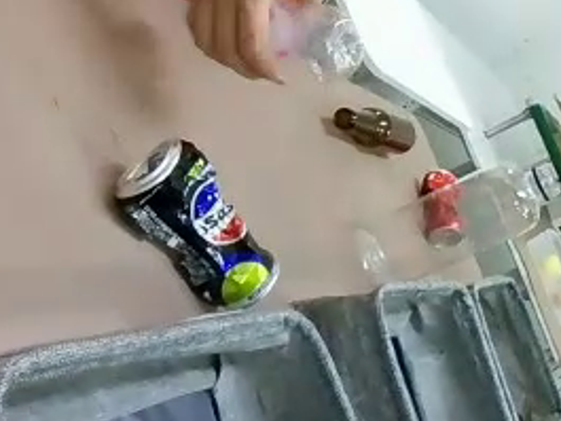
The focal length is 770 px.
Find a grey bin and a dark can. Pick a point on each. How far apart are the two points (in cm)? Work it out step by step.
Grey bin: at (259, 373), depth ≈ 52.8 cm
Dark can: at (170, 199), depth ≈ 51.0 cm
Difference across the image ≈ 13.3 cm
Depth difference = 52.8 - 51.0 = 1.8 cm
Distance = sqrt(difference across the image^2 + depth difference^2) = sqrt(13.3^2 + 1.8^2) = 13.4 cm
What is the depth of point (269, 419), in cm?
53.2
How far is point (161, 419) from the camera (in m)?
0.459
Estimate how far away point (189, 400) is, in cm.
48.9
